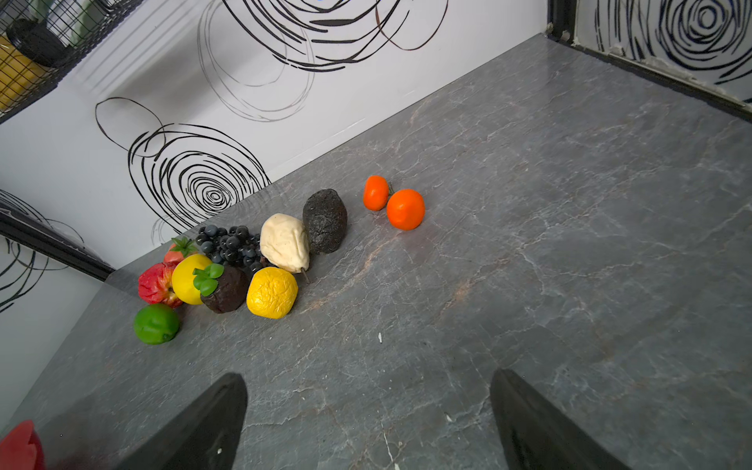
Q: If the image were wrongly displayed as its mirror image, which way would one look from the orange at column 405, row 208 to find the beige lumpy fruit at column 283, row 243, left or right? Answer in JSON.
A: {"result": "right"}
Q: In the camera image, the orange at column 405, row 208 is absent from which side of the beige lumpy fruit at column 283, row 243: left or right? Answer in JSON.
A: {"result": "left"}
